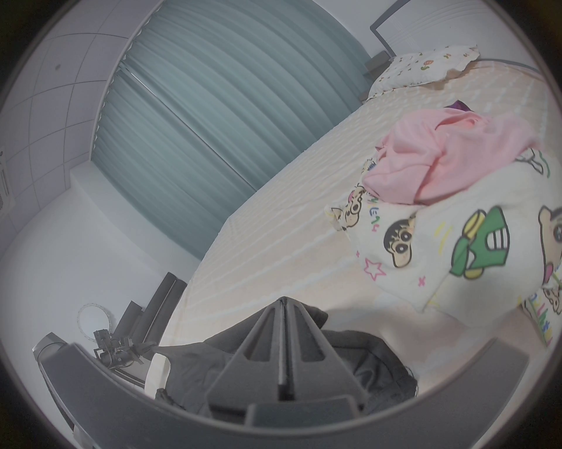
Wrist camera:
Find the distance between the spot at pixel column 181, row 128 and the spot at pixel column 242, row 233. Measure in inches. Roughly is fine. 56 inches
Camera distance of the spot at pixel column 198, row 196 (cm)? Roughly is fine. 168 centimeters
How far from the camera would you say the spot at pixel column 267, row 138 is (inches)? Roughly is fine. 50 inches
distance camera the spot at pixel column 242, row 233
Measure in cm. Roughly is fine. 69 centimeters
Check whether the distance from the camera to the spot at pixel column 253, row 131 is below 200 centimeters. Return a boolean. true
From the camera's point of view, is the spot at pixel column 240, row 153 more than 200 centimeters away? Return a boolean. false
